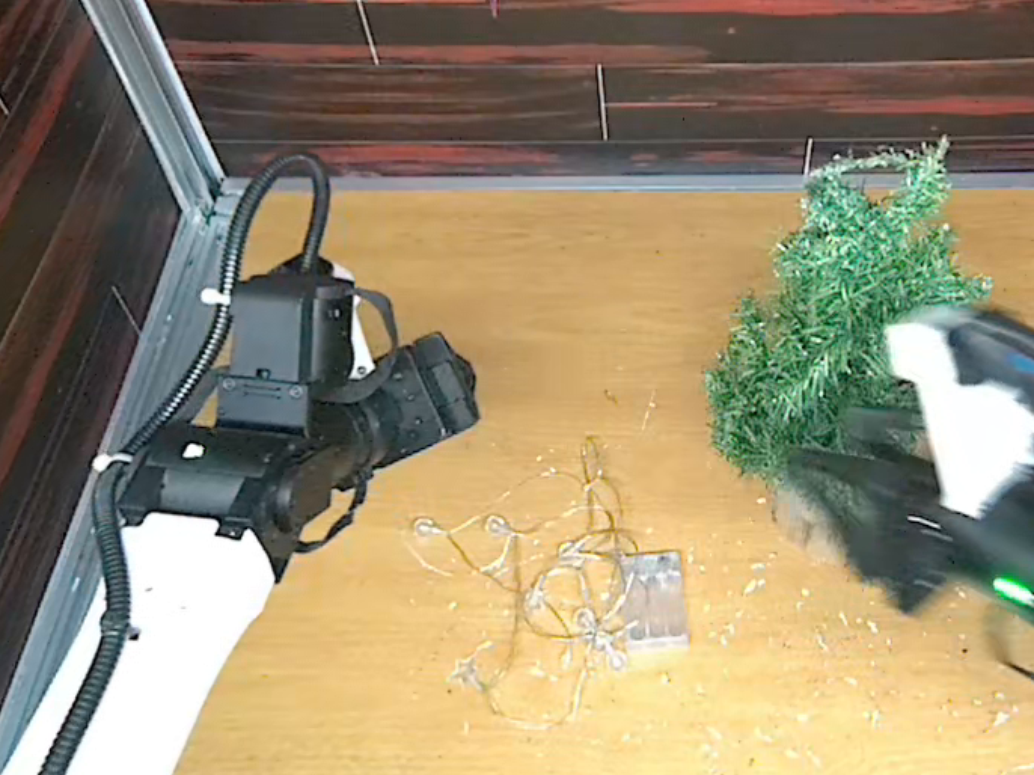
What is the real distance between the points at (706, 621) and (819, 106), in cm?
54.6
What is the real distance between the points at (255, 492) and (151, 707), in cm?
10.3
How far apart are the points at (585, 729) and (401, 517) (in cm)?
24.6
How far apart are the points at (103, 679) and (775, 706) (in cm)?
55.0
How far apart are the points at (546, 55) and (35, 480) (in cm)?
60.4
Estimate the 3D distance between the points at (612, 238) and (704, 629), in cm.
43.5
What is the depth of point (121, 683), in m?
0.46
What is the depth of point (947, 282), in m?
0.70
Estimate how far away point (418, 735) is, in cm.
85.8
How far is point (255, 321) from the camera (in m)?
0.58
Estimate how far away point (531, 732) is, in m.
0.86
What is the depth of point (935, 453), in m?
0.52
